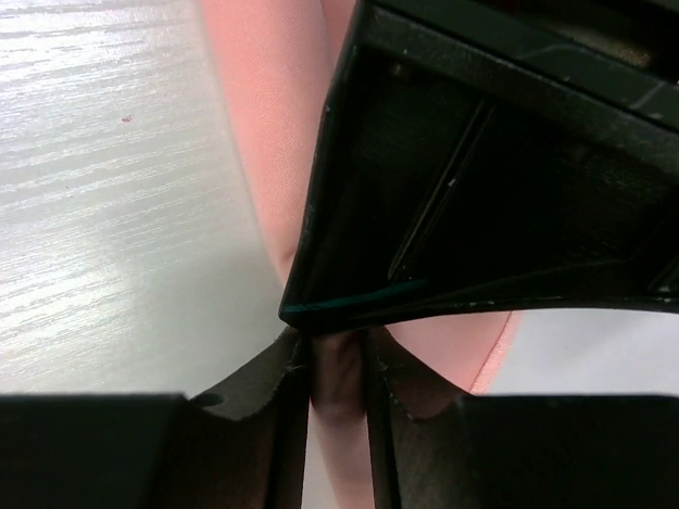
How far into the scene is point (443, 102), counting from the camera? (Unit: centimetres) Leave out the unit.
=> 7.2
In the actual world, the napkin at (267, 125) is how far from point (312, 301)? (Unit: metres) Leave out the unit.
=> 0.055
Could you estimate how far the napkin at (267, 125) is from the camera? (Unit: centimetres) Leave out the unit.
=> 12.7
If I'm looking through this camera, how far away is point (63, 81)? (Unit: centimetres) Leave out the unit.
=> 11.5
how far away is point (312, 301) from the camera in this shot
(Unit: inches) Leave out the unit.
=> 4.3
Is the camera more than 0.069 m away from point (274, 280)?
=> yes
